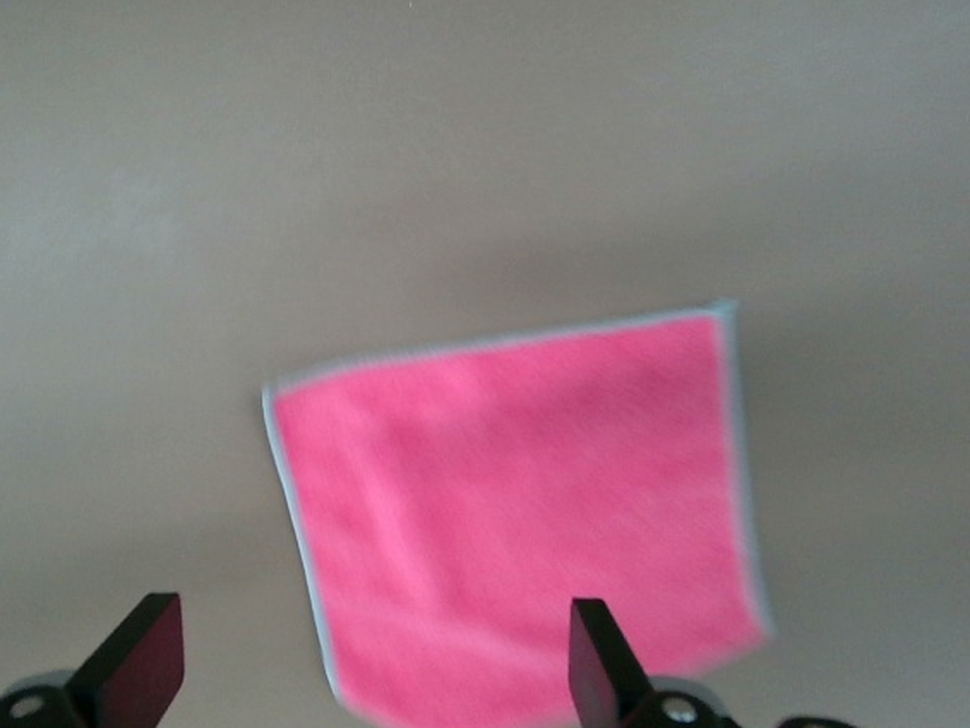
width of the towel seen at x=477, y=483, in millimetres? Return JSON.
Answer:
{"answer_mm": 240}
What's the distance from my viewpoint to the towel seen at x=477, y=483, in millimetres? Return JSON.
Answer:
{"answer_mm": 348}
